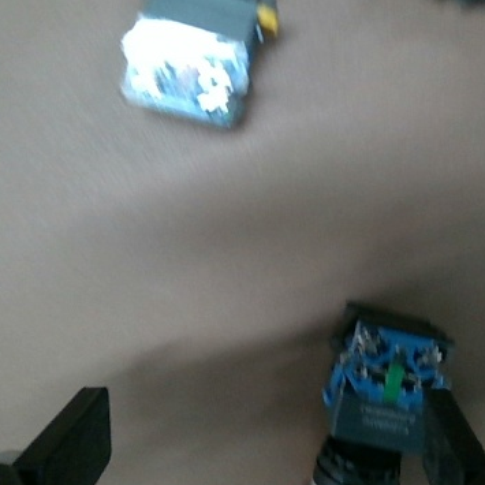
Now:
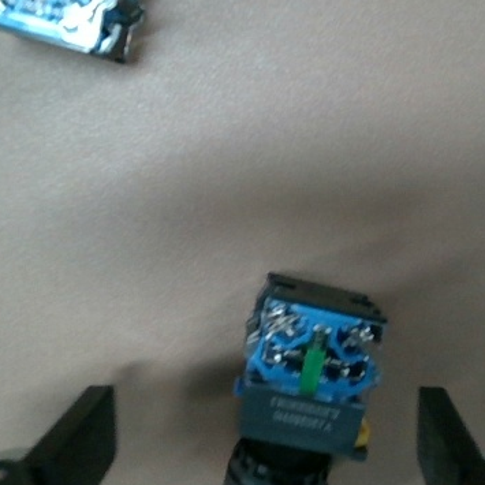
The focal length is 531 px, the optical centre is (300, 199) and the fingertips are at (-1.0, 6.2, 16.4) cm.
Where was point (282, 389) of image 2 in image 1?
[369, 398]
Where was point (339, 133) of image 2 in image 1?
[405, 182]
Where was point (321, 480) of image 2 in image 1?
[397, 474]
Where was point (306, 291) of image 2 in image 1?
[388, 317]
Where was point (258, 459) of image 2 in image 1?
[345, 456]
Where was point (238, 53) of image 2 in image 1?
[324, 118]
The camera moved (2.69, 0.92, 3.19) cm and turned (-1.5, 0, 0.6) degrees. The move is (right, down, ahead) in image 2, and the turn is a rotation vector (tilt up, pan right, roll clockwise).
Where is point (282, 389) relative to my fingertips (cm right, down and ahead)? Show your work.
In image 1: (369, 398)
Lens distortion: small
Without the rotation = (369, 398) rotated by (1.5, 0, -0.6) degrees = (370, 382)
Disparity in x = 370 - 282 = 88 px
Pixels from centre = 370 - 300 = 70 px
Depth = (focal length × move right - pixels from centre × move ahead) / disparity = (531 × 2.69 - 70 × 3.19) / 88 = (1428.39 - 223.3) / 88 = 1205.09 / 88 = 13.7 cm
Right of the camera = (x - centre x) × depth / focal length = (282 - 300) × 13.7 / 531 = -0.5 cm
Down from the camera = (y - centre y) × depth / focal length = (389 - 199) × 13.7 / 531 = 4.9 cm
Offset = (right, down, depth) - fingertips = (-0.5, 4.9, 13.7) - (-1.0, 6.2, 16.4) = (0.5, -1.3, -2.7) cm
If I closed now, would that point be between the fingertips? maybe
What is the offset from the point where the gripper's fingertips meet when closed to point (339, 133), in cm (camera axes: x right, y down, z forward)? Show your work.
In image 1: (405, 182)
Lens distortion: small
Without the rotation = (405, 182) rotated by (1.5, 0, -0.6) degrees = (405, 167)
Disparity in x = 405 - 339 = 66 px
Pixels from centre = 405 - 300 = 105 px
Depth = (focal length × move right - pixels from centre × move ahead) / disparity = (531 × 2.69 - 105 × 3.19) / 66 = (1428.39 - 334.95) / 66 = 1093.44 / 66 = 16.6 cm
Right of the camera = (x - centre x) × depth / focal length = (339 - 300) × 16.6 / 531 = 1.2 cm
Down from the camera = (y - centre y) × depth / focal length = (133 - 199) × 16.6 / 531 = -2.1 cm
Offset = (right, down, depth) - fingertips = (1.2, -2.1, 16.6) - (-1.0, 6.2, 16.4) = (2.2, -8.3, 0.2) cm
If I closed now, would that point be between the fingertips? no
